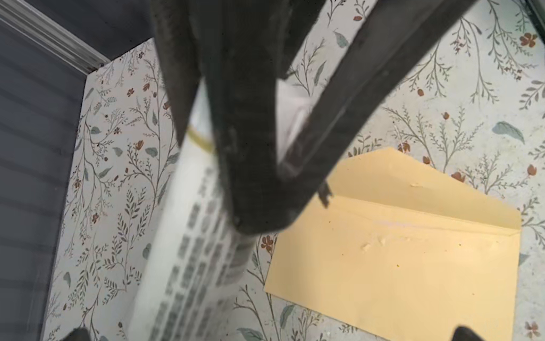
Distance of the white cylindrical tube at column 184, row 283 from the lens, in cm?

Around 8.5 cm.

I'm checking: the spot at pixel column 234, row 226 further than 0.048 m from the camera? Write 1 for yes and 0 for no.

1

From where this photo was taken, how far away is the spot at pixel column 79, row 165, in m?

Around 0.641 m.

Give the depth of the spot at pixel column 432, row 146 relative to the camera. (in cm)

Around 35.7 cm.

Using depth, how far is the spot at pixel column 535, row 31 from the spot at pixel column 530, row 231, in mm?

Around 183 mm.

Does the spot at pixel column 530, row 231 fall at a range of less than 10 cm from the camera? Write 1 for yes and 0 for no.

0

